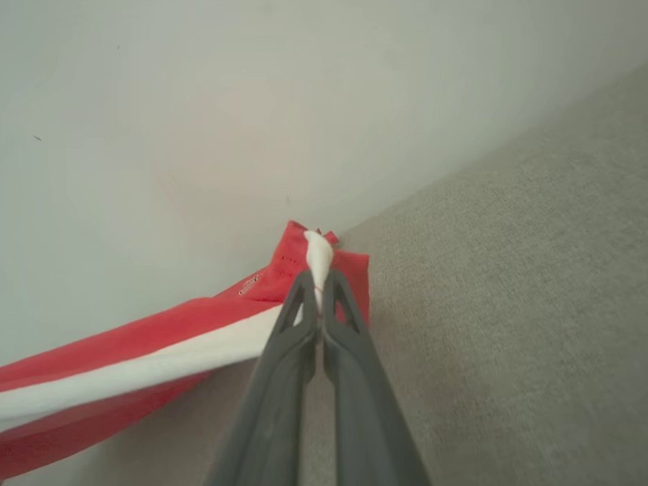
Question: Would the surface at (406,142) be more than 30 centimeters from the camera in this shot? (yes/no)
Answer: Yes.

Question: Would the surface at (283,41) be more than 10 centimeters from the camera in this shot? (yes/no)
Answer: Yes.

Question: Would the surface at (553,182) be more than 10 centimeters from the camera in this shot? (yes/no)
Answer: Yes.

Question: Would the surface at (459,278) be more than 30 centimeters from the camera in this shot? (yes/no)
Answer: No.

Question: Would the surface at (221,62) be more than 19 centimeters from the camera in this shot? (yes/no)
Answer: Yes.

